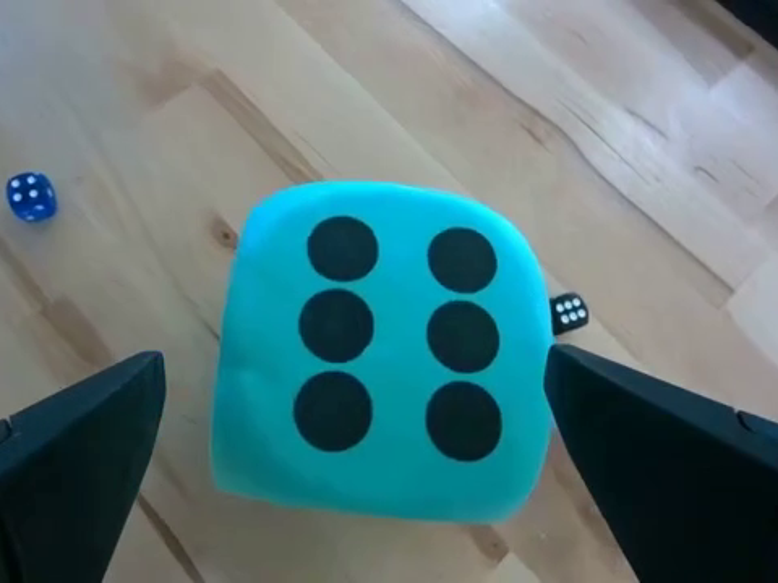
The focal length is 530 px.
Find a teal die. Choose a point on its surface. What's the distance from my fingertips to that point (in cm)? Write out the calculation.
Where the fingertips would meet: pixel (369, 379), depth ≈ 10.9 cm
Teal die: pixel (370, 357), depth ≈ 11.8 cm
Forward = object depth − fingertip depth = 11.8 − 10.9 = 0.9 cm
Right of the fingertips ≈ 0.1 cm
Down from the fingertips ≈ -0.3 cm
Total distance = √(forward² + right² + down²) = √(0.9² + 0.1² + (-0.3)²) = 1.0 cm
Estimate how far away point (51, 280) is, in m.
0.20
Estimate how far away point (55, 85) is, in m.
0.23
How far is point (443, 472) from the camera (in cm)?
11.1
